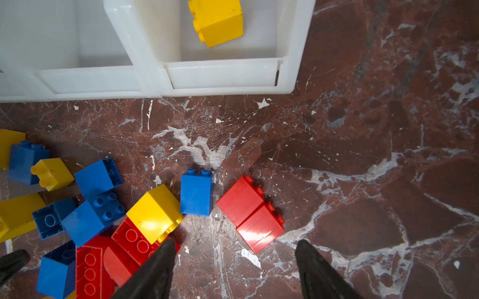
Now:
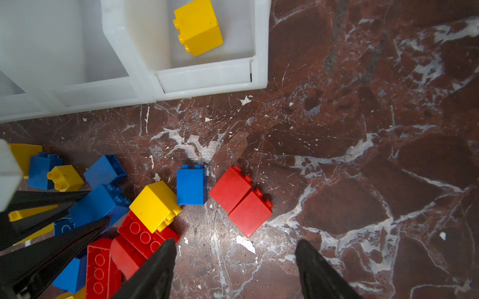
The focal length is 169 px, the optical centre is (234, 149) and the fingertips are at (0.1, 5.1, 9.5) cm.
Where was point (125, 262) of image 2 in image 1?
[119, 271]
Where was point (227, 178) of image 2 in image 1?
[238, 189]
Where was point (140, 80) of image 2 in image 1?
[145, 71]
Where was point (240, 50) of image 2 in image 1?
[262, 45]
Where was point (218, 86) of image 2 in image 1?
[237, 87]
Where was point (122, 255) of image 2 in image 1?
[116, 263]
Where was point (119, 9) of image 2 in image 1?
out of view
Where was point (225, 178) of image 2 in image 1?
[235, 188]
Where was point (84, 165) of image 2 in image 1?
[74, 159]
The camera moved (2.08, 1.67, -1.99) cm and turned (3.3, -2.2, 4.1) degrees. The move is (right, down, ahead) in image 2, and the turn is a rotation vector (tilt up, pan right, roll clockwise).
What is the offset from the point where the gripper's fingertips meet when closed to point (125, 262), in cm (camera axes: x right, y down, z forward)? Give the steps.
Match in image 1: (119, 271)
Lens distortion: small
With the camera's turn undone = (119, 271) rotated by (-3.3, 2.2, -4.1) degrees = (133, 291)
Parallax in y = 291 - 262 = 29 px
Pixels from centre = 291 - 149 = 142 px
Depth = (focal length * move down - pixels from centre * move ahead) / parallax = (169 * 1.67 - 142 * (-1.99)) / 29 = (282.23 - (-282.58)) / 29 = 564.81 / 29 = 19.5 cm
Right of the camera ≈ -12.6 cm
Down from the camera ≈ 12.2 cm
Offset = (right, down, depth) - fingertips = (-12.6, 12.2, 19.5) - (0.1, 5.1, 9.5) = (-12.7, 7.1, 10.0) cm
Between the fingers? no
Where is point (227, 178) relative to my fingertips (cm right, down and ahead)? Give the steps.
Match in image 1: (238, 189)
Lens distortion: small
With the camera's turn undone = (238, 189) rotated by (-3.3, 2.2, -4.1) degrees = (248, 199)
Parallax in x = 248 - 227 = 21 px
Pixels from centre = 248 - 234 = 14 px
Depth = (focal length * move right - pixels from centre * move ahead) / parallax = (169 * 2.08 - 14 * (-1.99)) / 21 = (351.52 - (-27.86)) / 21 = 379.38 / 21 = 18.1 cm
Right of the camera ≈ -0.7 cm
Down from the camera ≈ 2.9 cm
Offset = (right, down, depth) - fingertips = (-0.7, 2.9, 18.1) - (0.1, 5.1, 9.5) = (-0.8, -2.2, 8.6) cm
Between the fingers? no
